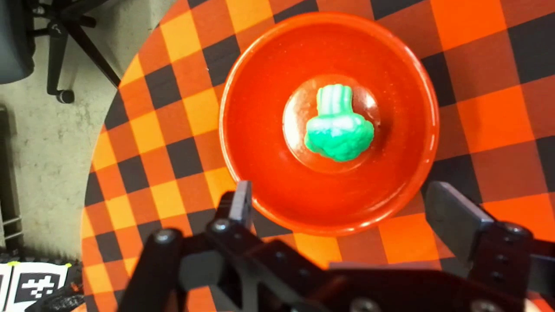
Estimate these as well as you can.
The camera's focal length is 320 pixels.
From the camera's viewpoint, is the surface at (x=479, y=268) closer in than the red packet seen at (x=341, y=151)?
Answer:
There isn't a red packet in this view.
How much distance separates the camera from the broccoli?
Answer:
9.4 inches
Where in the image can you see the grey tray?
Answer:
There isn't a grey tray in this view.
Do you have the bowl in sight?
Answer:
yes
